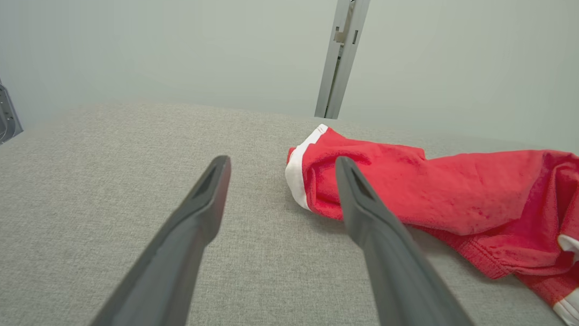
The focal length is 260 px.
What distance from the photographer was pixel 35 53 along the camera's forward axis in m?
0.68

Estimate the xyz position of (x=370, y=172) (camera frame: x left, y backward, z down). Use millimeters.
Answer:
(-76, -253, 8)

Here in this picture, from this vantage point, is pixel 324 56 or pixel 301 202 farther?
pixel 324 56

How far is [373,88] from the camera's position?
0.79m

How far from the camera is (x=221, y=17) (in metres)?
0.66

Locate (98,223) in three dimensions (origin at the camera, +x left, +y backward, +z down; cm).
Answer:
(17.4, -22.8, 5.6)

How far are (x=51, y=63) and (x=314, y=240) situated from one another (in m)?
0.93

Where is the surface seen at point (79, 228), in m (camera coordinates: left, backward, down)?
(0.189, -0.222, 0.059)

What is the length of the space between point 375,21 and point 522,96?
54.9 centimetres

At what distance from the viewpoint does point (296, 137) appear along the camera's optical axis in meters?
0.40

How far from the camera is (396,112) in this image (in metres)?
0.84

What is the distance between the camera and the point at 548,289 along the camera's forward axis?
23.3 centimetres

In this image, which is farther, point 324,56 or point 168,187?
point 324,56

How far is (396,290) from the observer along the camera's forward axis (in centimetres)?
6.4

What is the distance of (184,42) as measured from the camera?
27.01 inches

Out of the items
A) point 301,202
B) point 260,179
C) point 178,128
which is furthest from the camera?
point 178,128

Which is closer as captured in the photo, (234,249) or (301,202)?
(234,249)

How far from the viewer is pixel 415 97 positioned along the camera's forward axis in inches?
31.92

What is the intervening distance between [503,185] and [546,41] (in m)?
0.82

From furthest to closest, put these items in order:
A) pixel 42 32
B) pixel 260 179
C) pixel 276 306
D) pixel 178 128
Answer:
1. pixel 42 32
2. pixel 178 128
3. pixel 260 179
4. pixel 276 306

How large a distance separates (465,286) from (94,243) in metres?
0.32

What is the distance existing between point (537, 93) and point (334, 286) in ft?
3.29

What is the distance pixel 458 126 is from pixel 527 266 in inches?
30.15
